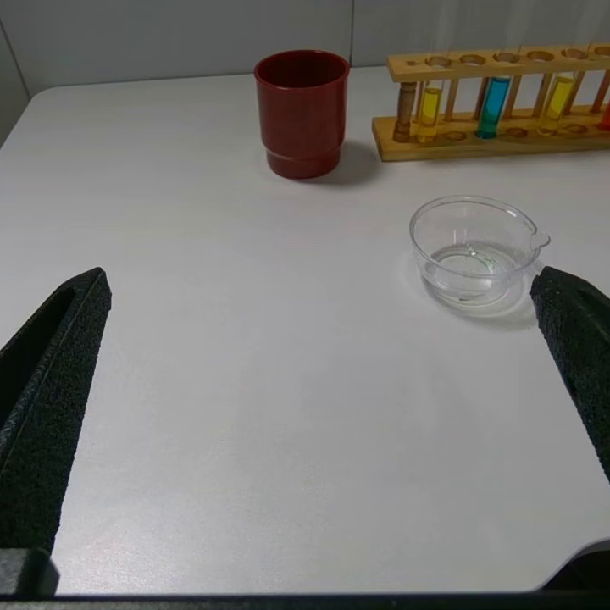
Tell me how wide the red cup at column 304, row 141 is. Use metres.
Around 0.073 metres, I'd say.
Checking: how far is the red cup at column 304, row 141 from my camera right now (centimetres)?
Roughly 47.4 centimetres.
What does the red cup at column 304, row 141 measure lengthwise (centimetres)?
11.5 centimetres.
